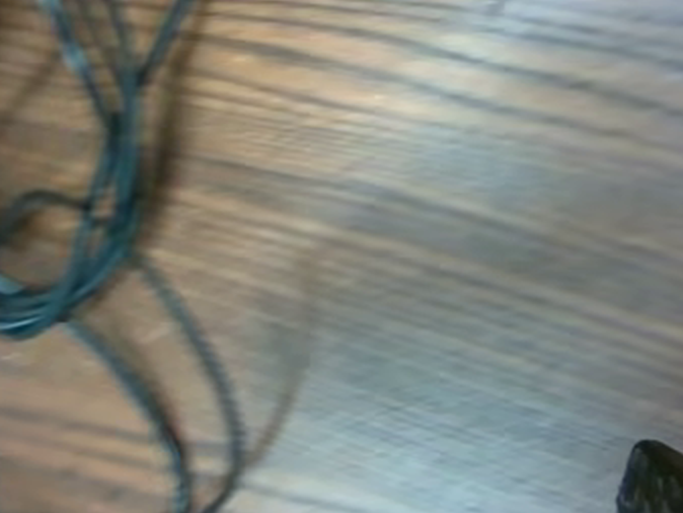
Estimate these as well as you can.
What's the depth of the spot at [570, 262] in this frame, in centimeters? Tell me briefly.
Roughly 16.9 cm from the viewpoint.
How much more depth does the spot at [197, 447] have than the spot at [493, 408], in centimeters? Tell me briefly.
About 3.4 cm further away.
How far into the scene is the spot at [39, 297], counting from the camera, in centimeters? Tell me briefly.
About 22.2 cm from the camera.
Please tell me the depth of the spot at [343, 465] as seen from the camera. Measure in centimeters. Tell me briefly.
Roughly 20.3 cm from the viewpoint.
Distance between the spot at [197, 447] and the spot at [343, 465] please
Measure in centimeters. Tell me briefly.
Somewhere around 5.1 cm.
